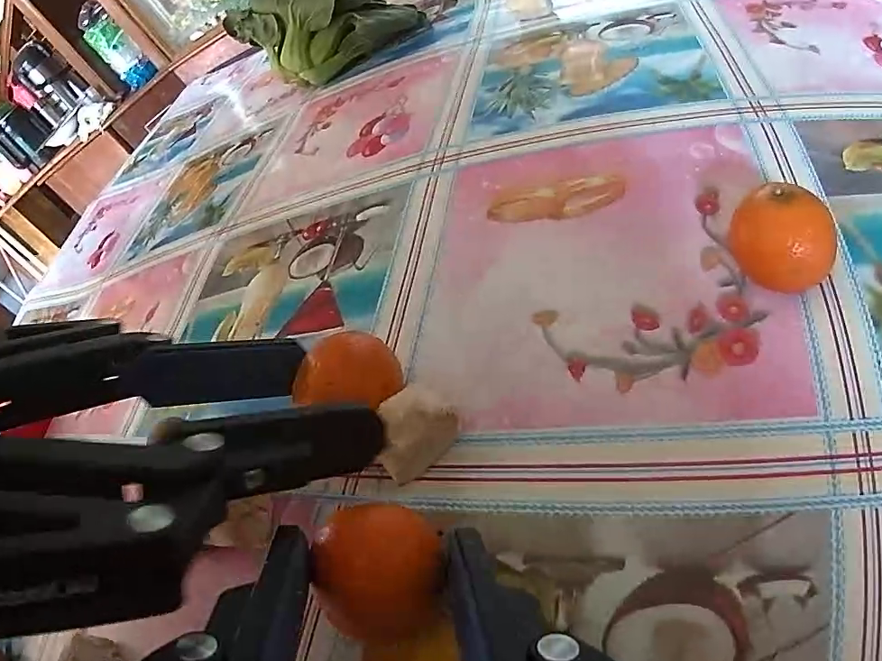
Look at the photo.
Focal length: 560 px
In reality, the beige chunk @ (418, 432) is 24 millimetres wide.
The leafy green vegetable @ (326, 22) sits 340 millimetres from the camera.
